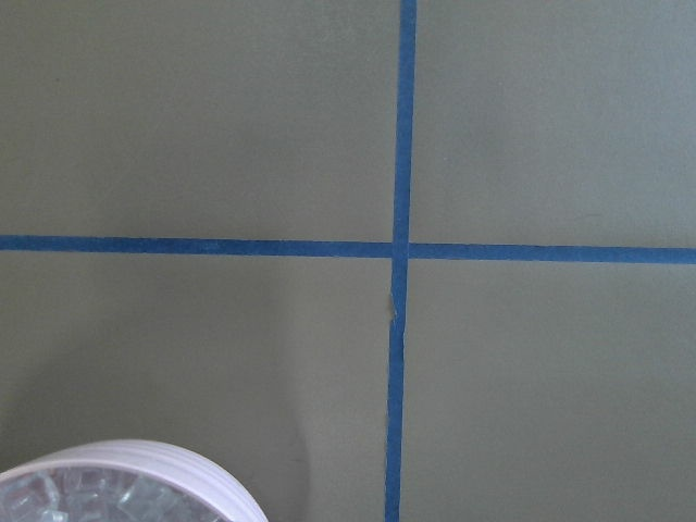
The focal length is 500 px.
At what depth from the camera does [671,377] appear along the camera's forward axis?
0.328m

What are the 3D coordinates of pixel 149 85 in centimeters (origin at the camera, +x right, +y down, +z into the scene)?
(-12.6, -11.0, 31.7)

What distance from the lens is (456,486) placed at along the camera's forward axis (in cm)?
33.4

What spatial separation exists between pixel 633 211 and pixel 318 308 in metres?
0.211

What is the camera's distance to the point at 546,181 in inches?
12.59

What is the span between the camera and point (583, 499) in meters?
0.334

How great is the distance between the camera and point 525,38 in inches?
12.35

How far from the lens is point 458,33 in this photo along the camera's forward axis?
0.314 meters

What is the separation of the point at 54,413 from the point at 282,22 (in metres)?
0.294

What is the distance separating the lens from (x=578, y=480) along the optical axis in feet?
1.092

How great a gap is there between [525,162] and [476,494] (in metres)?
0.220

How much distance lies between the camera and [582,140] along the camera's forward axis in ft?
1.043

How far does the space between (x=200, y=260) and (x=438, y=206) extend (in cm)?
15.7

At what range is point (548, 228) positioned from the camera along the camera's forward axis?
322 millimetres

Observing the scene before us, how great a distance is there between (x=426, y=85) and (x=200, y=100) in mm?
143

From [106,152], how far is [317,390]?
0.671ft

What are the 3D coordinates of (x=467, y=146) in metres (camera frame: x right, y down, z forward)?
(0.074, -0.072, 0.319)

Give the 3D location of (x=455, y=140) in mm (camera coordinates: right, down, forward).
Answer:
(67, -75, 318)
